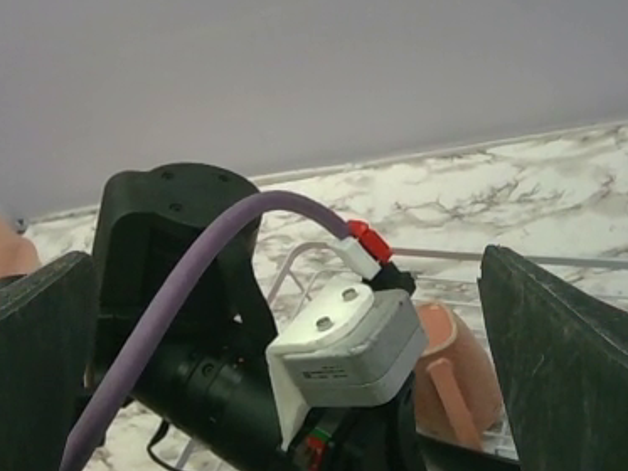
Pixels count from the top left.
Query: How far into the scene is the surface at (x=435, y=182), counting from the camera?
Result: 83.2 centimetres.
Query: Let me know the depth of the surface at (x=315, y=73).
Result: 83.7 centimetres.
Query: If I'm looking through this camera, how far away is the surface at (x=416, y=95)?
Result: 83.2 centimetres.
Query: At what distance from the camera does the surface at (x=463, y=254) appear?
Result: 72.3 centimetres.
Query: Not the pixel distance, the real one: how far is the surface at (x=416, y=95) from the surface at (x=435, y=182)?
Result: 11.4 centimetres.
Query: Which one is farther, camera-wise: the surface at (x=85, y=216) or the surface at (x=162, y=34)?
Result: The surface at (x=85, y=216).
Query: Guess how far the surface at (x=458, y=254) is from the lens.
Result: 72.6 centimetres.
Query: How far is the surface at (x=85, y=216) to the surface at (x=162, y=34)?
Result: 37.5 centimetres.
